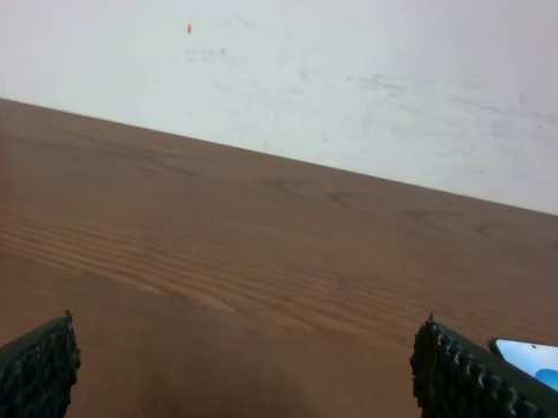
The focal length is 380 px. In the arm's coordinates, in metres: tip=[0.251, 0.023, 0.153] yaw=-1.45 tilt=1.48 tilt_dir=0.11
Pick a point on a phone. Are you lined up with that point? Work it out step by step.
Phone: pixel (551, 364)
Where the gripper would land if it went straight down: below the picture
Offset right in the picture ~ 0.281 m
Offset up in the picture ~ 0.139 m
Picture right, in the arm's axes = (cos(yaw), sin(yaw)) = (cos(-1.45), sin(-1.45)) = (0.121, -0.993)
Picture up, in the arm's axes = (-sin(yaw), cos(yaw)) = (0.993, 0.121)
Move = offset right * picture right + offset up * picture up = 0.281 * (0.121, -0.993) + 0.139 * (0.993, 0.121) = (0.172, -0.262) m
New position = tip + move = (0.251, 0.023) + (0.172, -0.262) = (0.423, -0.239) m
Length of the move = sqrt(0.172**2 + (-0.262)**2) = 0.313 m
Lined up (within 0.02 m)? 0.313 >= 0.02, so no
